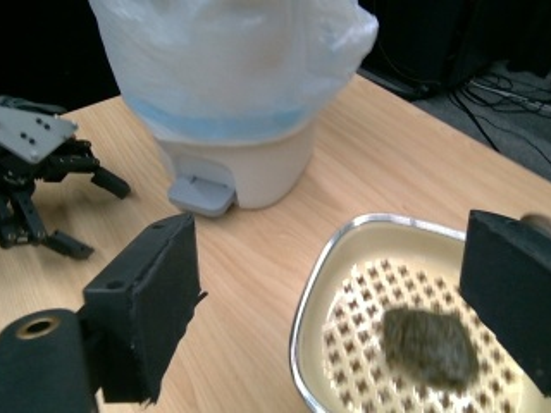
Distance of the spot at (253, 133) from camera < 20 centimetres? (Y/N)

N

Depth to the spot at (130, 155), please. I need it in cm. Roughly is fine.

50

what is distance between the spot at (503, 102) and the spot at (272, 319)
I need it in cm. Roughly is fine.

191

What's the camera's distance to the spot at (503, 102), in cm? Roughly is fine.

176

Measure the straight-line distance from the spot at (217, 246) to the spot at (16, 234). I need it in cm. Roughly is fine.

18

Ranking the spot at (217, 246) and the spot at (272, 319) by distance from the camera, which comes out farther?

spot at (217, 246)

